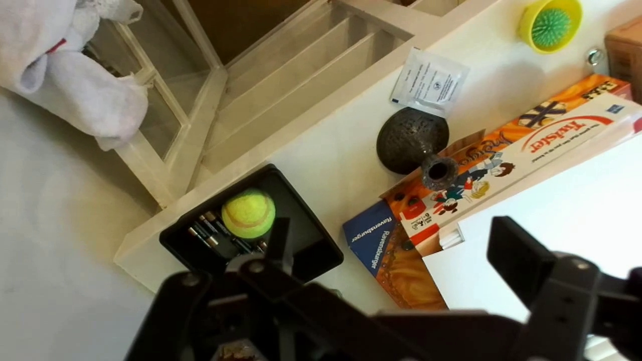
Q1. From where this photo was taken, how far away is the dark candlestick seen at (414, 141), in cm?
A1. about 44.8 centimetres

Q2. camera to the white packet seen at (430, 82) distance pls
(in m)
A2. about 0.426 metres

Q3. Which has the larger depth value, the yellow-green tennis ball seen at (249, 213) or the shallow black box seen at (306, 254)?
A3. the shallow black box

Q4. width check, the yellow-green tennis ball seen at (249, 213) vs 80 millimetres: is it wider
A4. nope

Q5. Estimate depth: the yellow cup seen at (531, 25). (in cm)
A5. about 38.7 centimetres

